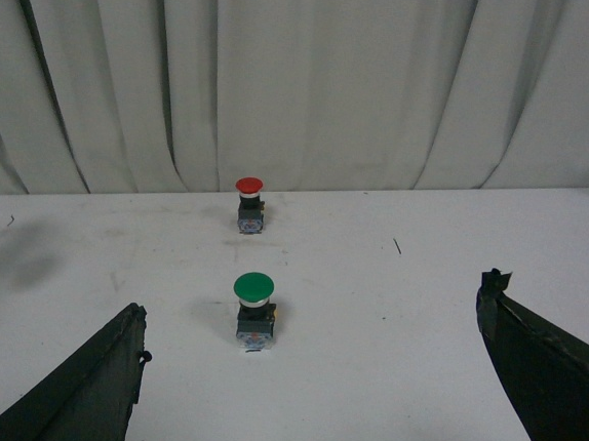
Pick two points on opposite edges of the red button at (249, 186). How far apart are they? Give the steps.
Physical size ≈ 3.7 cm
Edges: (235, 186), (262, 186)
Apparent size = 262 − 235 = 27 px
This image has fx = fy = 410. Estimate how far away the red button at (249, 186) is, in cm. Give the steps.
Distance from the camera = focal length × physical size / apparent size = 410 × 3.7 / 27 = 56.2 cm
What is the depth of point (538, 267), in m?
0.519
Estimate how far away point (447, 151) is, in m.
0.642
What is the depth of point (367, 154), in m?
0.651
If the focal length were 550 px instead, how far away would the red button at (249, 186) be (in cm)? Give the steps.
Distance from the camera = focal length × physical size / apparent size = 550 × 3.7 / 27 = 75.4 cm
